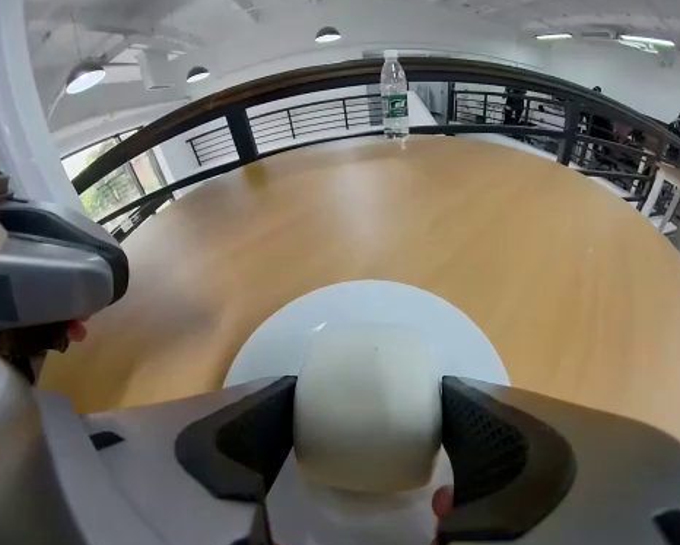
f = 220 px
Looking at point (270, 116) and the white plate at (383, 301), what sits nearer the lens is the white plate at (383, 301).
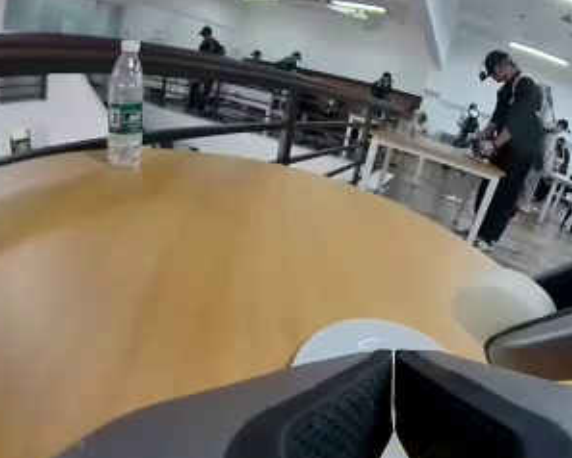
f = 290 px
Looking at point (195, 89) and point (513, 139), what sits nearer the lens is point (513, 139).
